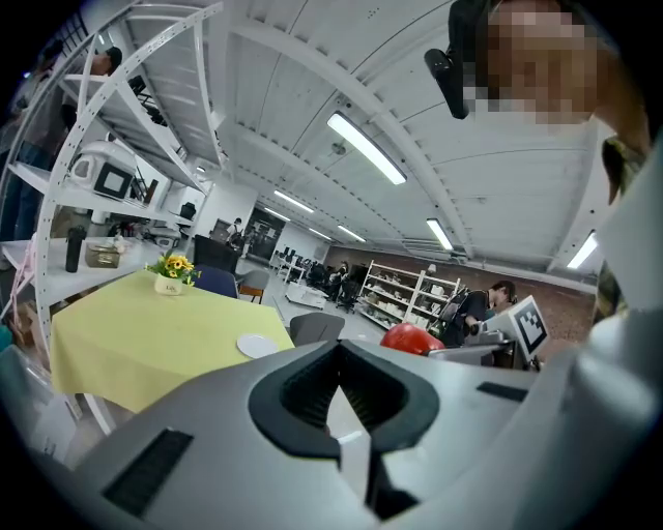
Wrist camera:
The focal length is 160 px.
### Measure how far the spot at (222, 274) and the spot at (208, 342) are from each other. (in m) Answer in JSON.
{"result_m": 0.774}

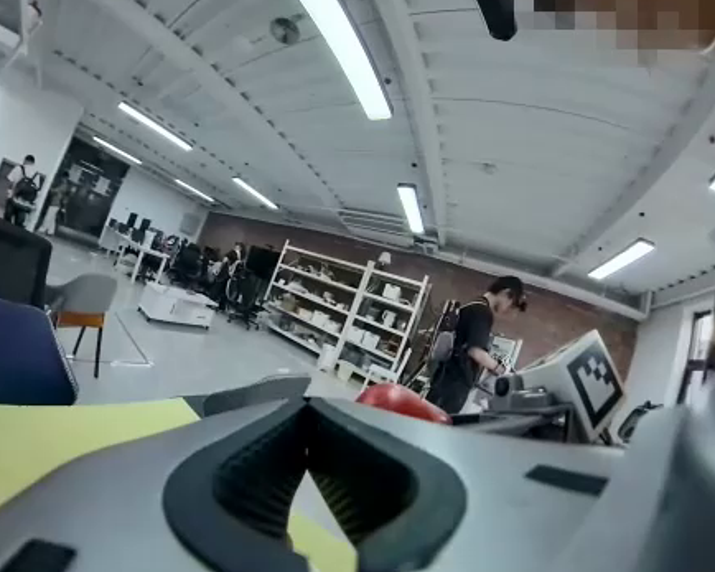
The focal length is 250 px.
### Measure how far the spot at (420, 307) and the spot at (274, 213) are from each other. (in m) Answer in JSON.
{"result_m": 3.330}

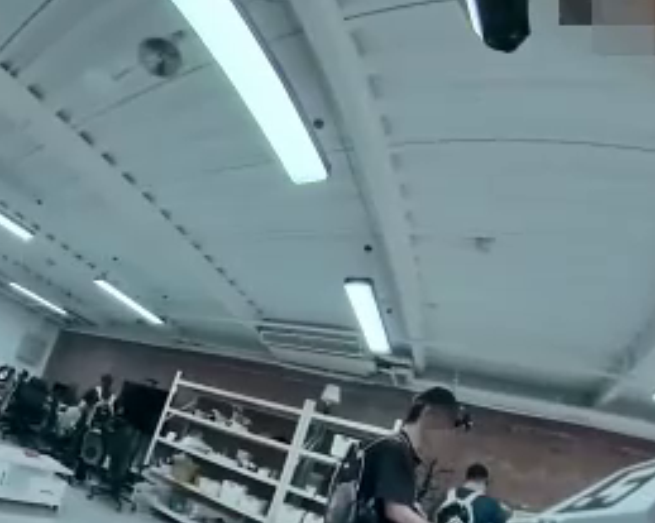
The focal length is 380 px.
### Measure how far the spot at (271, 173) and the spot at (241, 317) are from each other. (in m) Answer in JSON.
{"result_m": 2.231}

